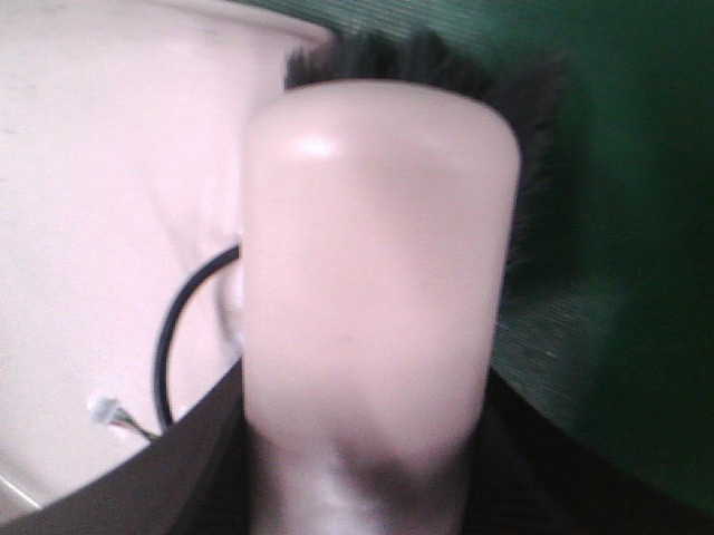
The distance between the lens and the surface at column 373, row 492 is 0.095 m.
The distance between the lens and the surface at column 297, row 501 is 0.093 m.
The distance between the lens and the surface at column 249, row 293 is 0.096 m.
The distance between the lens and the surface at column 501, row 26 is 0.120 m.
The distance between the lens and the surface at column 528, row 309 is 0.144 m.
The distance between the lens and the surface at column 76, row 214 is 0.180 m.
